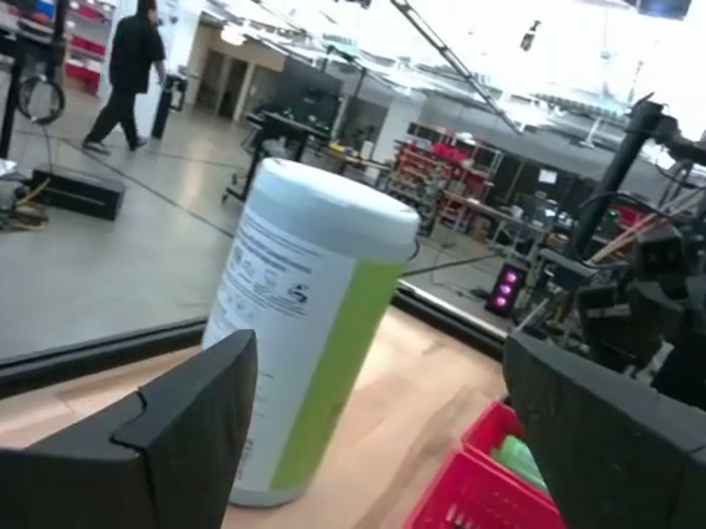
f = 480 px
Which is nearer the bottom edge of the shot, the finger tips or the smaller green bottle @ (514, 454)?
The smaller green bottle @ (514, 454).
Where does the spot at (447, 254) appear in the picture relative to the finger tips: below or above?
Above.
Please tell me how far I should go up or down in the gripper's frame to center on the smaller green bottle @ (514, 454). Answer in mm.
Down 200 millimetres.
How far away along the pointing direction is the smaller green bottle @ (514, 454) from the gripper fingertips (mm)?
About 193 millimetres.
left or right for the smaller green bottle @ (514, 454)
Right.
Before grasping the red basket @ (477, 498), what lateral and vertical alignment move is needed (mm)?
Right 84 millimetres; down 205 millimetres.
